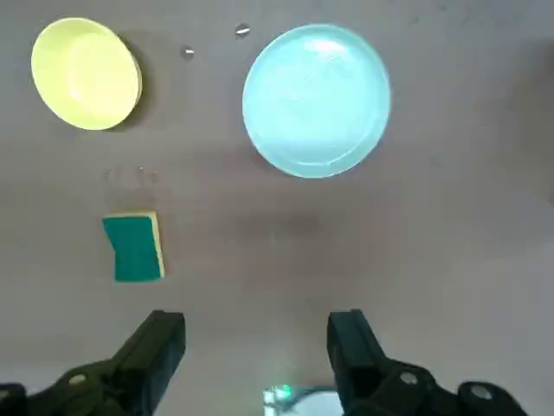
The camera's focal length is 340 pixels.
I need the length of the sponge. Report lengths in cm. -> About 10.2cm.
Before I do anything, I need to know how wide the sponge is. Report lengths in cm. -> About 6.4cm.
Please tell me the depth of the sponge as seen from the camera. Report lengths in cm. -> About 46.2cm.
